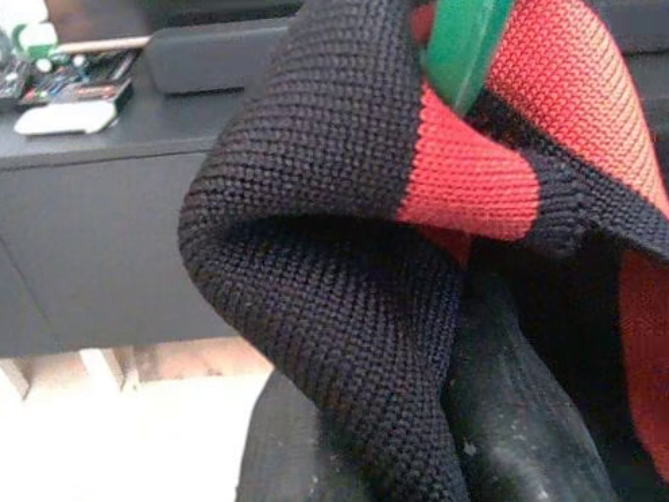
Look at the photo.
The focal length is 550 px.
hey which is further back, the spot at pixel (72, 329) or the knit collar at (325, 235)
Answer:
the spot at pixel (72, 329)
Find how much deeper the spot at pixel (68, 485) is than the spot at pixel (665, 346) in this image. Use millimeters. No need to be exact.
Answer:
804 mm
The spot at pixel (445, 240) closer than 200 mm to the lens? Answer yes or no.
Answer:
yes
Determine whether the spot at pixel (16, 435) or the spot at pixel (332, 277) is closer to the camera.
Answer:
the spot at pixel (332, 277)
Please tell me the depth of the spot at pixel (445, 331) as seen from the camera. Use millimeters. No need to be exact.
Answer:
63 mm
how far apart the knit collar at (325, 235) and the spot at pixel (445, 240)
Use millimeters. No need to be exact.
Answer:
18 mm
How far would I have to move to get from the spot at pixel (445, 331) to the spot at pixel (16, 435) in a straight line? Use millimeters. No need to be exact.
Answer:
1103 mm
